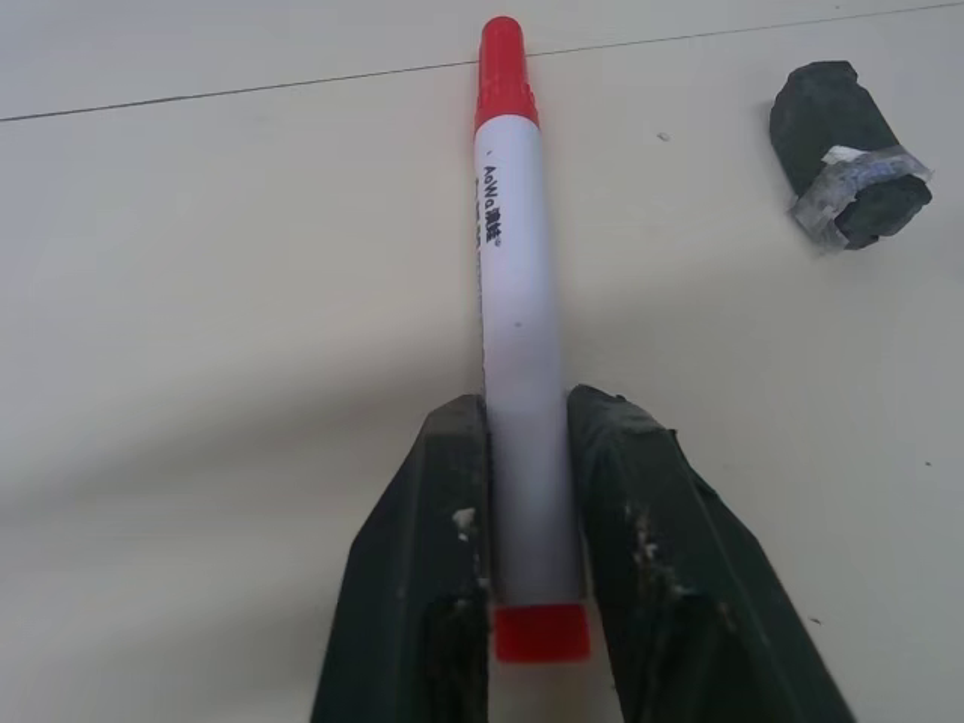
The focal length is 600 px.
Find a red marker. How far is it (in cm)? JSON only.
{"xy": [539, 616], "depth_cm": 8.5}
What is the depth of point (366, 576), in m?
0.063
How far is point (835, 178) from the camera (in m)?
0.118
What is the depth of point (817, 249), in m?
0.130
